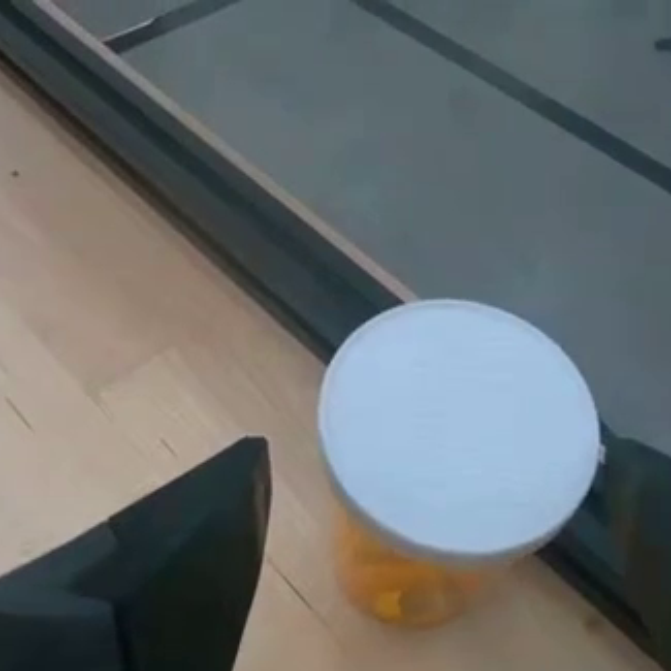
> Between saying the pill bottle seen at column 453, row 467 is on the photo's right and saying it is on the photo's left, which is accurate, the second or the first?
the first
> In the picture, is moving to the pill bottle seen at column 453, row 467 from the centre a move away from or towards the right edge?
towards
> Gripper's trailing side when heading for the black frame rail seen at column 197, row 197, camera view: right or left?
right
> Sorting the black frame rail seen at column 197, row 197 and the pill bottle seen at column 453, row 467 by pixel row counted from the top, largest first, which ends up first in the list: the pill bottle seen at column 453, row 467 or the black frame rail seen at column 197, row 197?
the pill bottle
